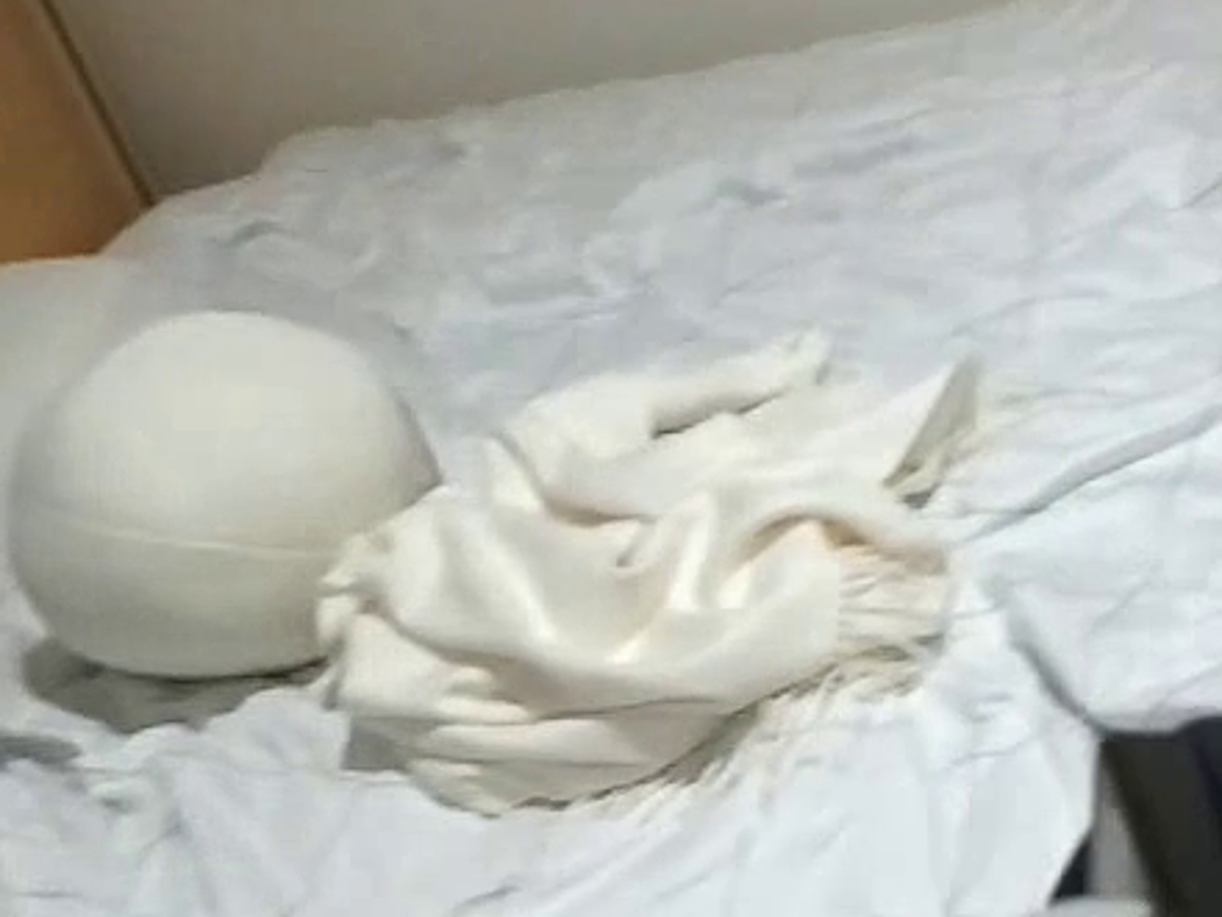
Compute the depth of the cloth at pixel 684,559 in camera coordinates. I need it in feet. Round it.
5 ft.
